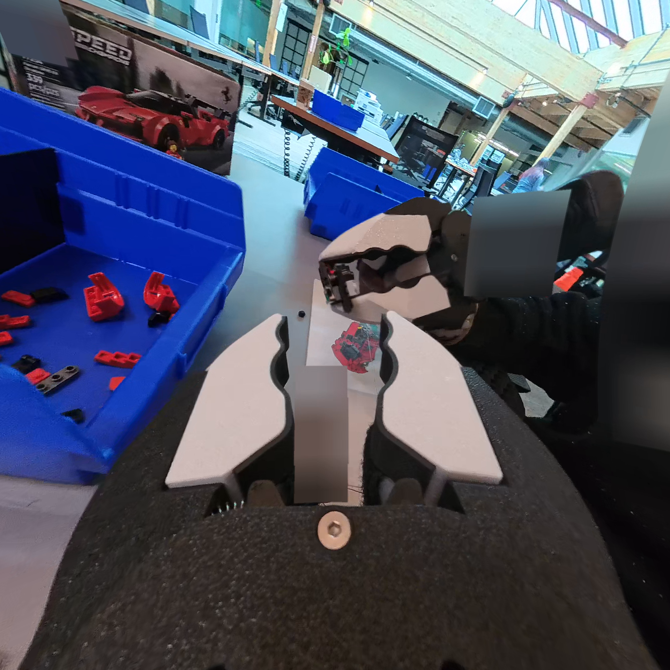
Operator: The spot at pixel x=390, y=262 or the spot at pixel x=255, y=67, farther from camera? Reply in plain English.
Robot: Ranking the spot at pixel x=390, y=262 and the spot at pixel x=255, y=67 by depth, the farther comes out as the spot at pixel x=255, y=67.
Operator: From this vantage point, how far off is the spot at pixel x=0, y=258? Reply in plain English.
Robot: The z-distance from the camera to the spot at pixel x=0, y=258 is 0.198 metres.
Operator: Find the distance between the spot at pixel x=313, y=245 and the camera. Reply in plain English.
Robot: The spot at pixel x=313, y=245 sits 0.455 metres from the camera.
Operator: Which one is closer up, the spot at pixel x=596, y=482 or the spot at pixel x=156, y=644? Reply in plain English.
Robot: Between the spot at pixel x=596, y=482 and the spot at pixel x=156, y=644, the one closer to the camera is the spot at pixel x=156, y=644.
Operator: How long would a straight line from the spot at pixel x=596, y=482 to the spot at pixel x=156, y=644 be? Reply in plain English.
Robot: The actual distance between the spot at pixel x=596, y=482 and the spot at pixel x=156, y=644 is close to 0.311 metres.
